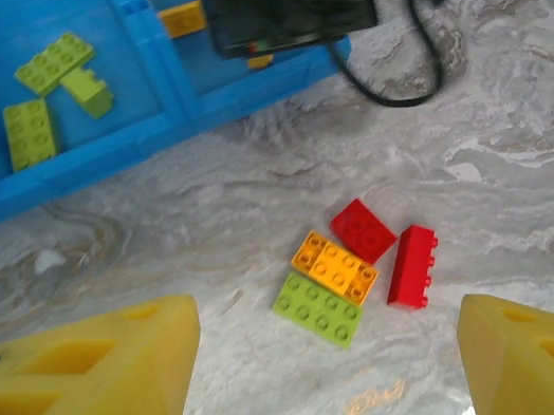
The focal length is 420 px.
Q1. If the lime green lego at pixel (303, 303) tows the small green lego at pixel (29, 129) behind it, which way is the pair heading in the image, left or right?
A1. right

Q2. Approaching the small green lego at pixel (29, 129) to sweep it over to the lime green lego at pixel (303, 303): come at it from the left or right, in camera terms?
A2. left

